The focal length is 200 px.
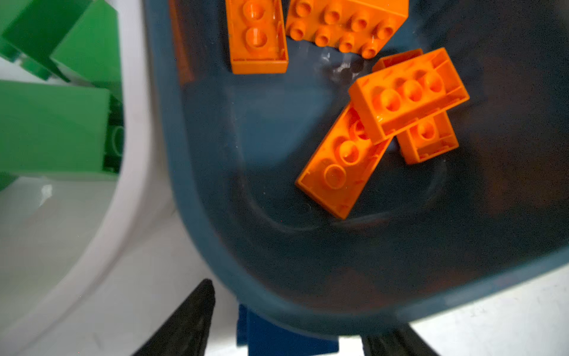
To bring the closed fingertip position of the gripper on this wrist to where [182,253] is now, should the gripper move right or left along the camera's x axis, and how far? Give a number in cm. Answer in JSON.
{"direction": "left", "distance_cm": 5.3}

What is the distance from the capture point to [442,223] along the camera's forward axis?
0.337ft

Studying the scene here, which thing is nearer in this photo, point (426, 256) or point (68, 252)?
point (426, 256)

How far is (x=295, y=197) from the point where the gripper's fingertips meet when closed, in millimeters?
45

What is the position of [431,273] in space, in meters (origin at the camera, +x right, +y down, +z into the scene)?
(0.049, 0.031, 0.065)

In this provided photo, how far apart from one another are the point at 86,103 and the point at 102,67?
0.062 ft

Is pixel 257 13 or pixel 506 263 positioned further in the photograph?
pixel 257 13

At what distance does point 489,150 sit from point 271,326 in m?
0.143

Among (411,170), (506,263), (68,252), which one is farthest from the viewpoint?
(411,170)

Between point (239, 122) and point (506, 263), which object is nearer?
point (506, 263)

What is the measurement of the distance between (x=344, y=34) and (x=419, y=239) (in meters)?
0.115

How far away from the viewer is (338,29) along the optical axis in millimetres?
119

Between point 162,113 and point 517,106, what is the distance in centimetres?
15.8

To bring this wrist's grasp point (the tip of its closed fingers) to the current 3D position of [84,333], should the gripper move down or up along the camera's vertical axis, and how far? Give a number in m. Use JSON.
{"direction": "down", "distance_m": 0.021}

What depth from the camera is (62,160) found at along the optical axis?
0.074 metres

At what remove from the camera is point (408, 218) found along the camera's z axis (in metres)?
0.119

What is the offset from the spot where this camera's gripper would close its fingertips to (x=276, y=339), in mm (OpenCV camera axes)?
(-2, 11, -14)

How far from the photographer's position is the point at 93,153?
2.96 inches

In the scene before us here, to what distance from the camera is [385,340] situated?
0.068 meters

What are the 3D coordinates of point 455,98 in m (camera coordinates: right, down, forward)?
(0.098, -0.040, 0.114)

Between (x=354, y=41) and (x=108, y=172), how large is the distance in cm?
14.5

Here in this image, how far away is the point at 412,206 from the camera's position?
125 mm

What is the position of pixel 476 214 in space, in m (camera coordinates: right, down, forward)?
(0.097, 0.019, 0.100)

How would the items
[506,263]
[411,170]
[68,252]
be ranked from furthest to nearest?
[411,170]
[68,252]
[506,263]

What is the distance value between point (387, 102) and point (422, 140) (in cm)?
3.6

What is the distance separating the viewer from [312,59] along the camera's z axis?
130 mm

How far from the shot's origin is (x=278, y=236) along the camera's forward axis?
10.6 cm
